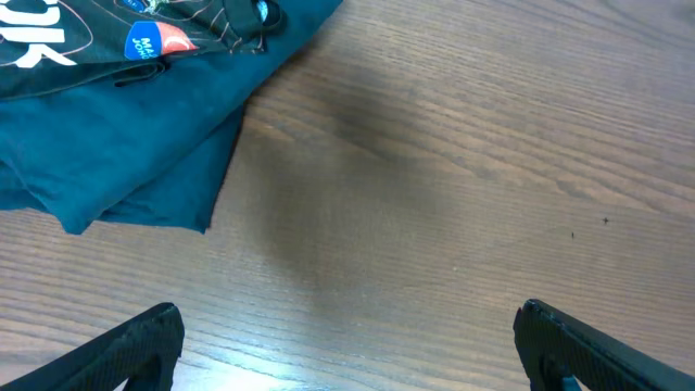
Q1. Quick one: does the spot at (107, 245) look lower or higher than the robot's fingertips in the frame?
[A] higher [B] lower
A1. [A] higher

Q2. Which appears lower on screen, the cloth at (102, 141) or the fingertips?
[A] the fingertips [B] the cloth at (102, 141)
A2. [A] the fingertips

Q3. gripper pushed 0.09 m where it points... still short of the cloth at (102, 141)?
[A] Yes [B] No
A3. [A] Yes

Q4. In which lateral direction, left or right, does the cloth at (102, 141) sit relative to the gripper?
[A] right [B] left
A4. [B] left

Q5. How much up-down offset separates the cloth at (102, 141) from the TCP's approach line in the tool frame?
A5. Up 0.007 m.

